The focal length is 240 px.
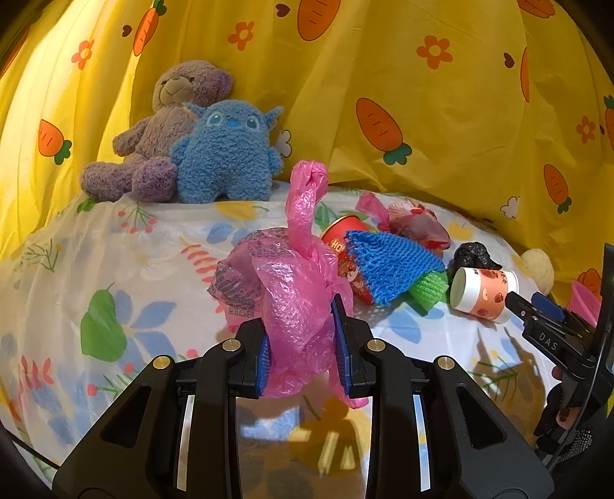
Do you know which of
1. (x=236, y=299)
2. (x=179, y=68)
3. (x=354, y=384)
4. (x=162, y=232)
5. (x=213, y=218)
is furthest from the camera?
(x=179, y=68)

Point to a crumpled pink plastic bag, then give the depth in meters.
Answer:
(295, 292), 0.093 meters

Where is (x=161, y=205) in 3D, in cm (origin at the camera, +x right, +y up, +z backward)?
(-22.6, 6.2, -32.0)

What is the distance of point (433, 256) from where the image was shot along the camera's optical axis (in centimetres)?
25.6

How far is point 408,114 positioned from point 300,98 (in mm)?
230

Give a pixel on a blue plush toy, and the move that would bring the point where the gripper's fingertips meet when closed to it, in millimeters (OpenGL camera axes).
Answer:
(226, 154), offset (-122, 178, -207)

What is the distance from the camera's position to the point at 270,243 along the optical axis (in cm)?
10.8

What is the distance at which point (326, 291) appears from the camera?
0.103 meters

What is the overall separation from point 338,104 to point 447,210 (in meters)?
0.340

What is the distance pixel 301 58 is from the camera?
0.353 metres

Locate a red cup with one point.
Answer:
[337,246]

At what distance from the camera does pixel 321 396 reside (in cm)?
15.2

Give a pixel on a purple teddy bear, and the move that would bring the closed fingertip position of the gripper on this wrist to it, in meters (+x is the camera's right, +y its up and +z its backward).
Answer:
(161,127), offset (-0.301, 0.283, -0.250)

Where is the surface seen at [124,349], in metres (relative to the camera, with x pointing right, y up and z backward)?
(-0.156, -0.091, -0.143)

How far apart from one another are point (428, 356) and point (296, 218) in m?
0.194

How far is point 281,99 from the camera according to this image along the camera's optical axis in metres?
0.403

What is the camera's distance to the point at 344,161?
1.414 feet

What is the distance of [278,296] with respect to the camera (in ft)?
0.296

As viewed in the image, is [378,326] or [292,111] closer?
[378,326]

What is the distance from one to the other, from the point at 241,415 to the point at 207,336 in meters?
0.077

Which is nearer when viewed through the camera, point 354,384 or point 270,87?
point 354,384
